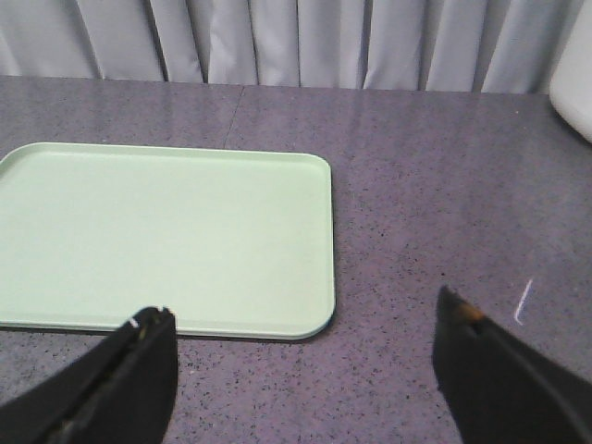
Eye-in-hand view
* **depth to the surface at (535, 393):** 7 cm
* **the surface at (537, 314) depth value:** 38 cm
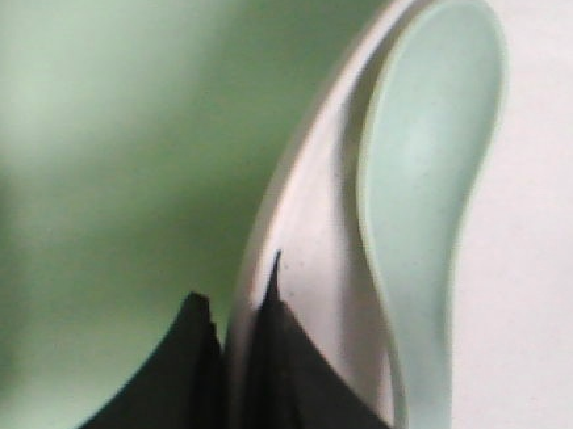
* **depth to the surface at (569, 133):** 20 cm
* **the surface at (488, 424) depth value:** 19 cm
